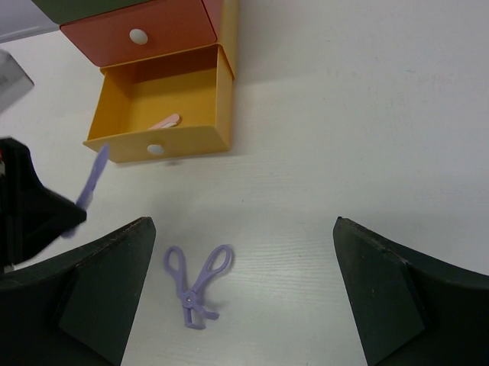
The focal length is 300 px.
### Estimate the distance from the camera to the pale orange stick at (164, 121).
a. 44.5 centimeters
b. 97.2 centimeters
a

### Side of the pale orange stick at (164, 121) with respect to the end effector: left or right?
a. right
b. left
b

